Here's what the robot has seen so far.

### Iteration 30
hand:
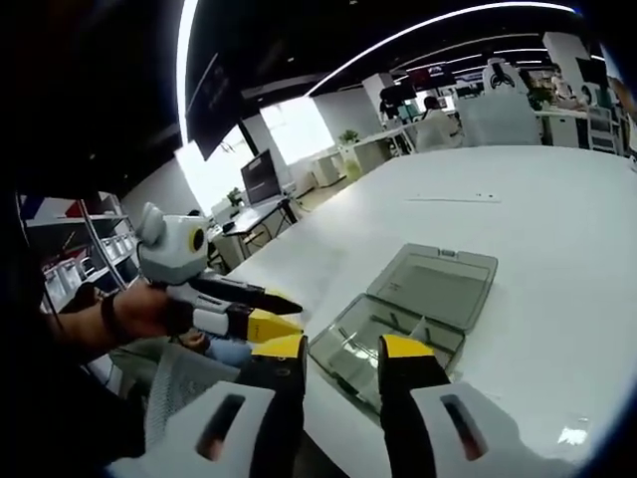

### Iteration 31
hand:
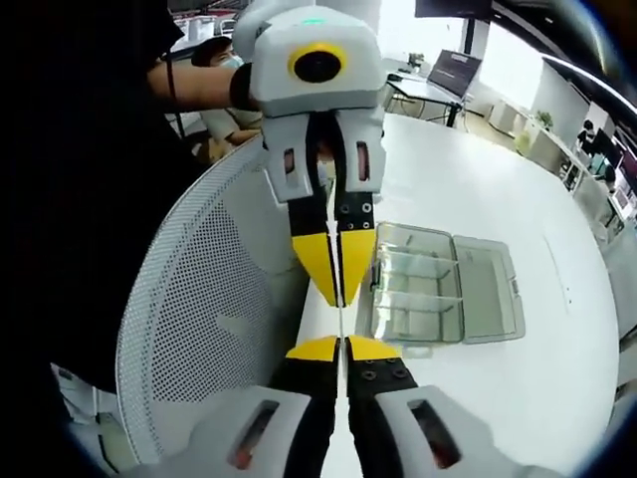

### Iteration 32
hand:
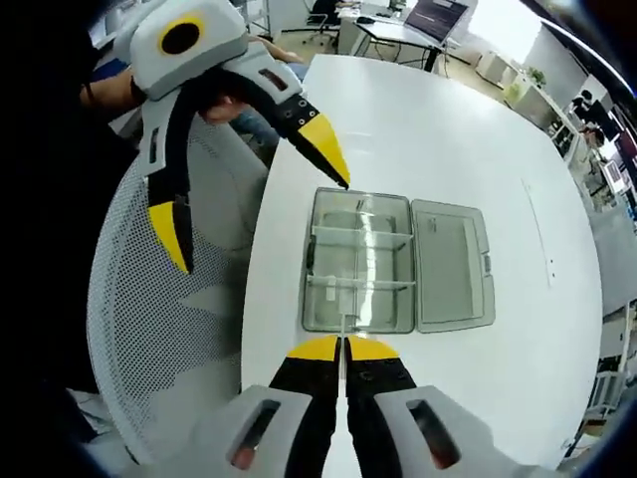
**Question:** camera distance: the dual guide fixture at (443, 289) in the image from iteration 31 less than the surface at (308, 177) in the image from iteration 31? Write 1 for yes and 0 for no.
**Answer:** 0

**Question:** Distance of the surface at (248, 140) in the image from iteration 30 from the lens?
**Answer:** Close to 36.1 inches.

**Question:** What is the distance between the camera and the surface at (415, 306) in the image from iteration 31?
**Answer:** Roughly 10.2 inches.

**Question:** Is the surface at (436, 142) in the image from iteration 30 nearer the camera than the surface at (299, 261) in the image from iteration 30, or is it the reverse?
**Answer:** The surface at (299, 261) in the image from iteration 30 is nearer the lens.

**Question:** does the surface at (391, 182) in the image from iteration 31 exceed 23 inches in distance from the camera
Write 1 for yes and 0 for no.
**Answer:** 0

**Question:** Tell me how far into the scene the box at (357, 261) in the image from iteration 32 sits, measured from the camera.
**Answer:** Estimated at 10.4 inches.

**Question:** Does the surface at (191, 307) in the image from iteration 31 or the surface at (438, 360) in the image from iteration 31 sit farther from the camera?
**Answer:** The surface at (438, 360) in the image from iteration 31, it's more distant.

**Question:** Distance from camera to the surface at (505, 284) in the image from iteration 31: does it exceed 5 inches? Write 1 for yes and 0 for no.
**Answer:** 1

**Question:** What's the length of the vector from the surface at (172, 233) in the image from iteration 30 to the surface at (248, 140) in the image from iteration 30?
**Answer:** ~38.3 inches

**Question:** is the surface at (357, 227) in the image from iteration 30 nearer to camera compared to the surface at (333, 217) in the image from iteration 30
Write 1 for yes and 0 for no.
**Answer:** 1

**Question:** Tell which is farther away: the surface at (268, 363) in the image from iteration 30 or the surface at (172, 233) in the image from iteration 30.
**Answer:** The surface at (172, 233) in the image from iteration 30, I'd say.

